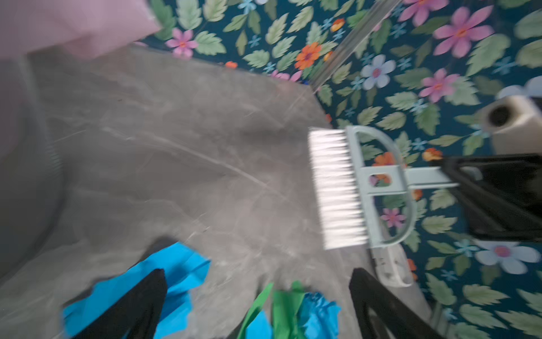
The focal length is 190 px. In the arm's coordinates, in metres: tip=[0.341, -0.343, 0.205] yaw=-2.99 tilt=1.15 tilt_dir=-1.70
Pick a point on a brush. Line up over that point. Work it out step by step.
Brush: pixel (340, 188)
Going straight down, the gripper lands at: (180, 299)
Offset right in the picture ≈ 0.084 m
Offset up in the picture ≈ 0.072 m
Picture right, in the arm's axes = (cos(yaw), sin(yaw)) = (cos(-2.99), sin(-2.99)) = (-0.989, -0.151)
Picture up, in the arm's axes = (-sin(yaw), cos(yaw)) = (0.151, -0.989)
Move = offset right * picture right + offset up * picture up = 0.084 * (-0.989, -0.151) + 0.072 * (0.151, -0.989) = (-0.072, -0.084) m
Goal = tip + move = (0.341, -0.343) + (-0.072, -0.084) = (0.269, -0.427) m
Length of the move = sqrt((-0.072)^2 + (-0.084)^2) = 0.111 m
Lined up before moving (within 0.02 m)? 0.111 >= 0.02, so no
